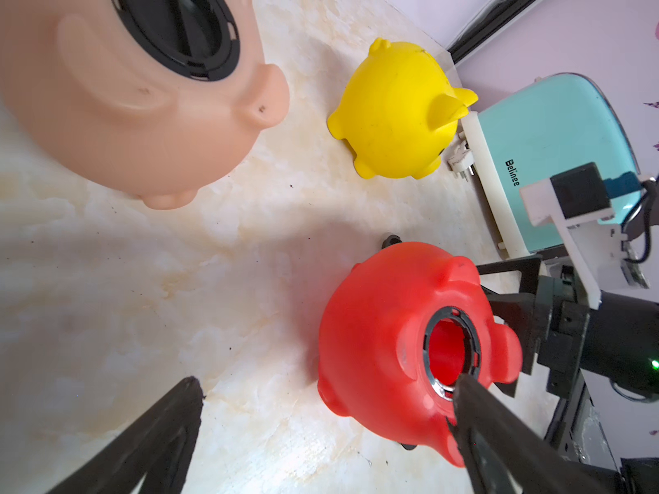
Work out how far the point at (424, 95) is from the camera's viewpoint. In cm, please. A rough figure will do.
23 cm
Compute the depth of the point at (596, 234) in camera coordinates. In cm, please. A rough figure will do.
20 cm
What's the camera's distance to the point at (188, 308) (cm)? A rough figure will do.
16 cm
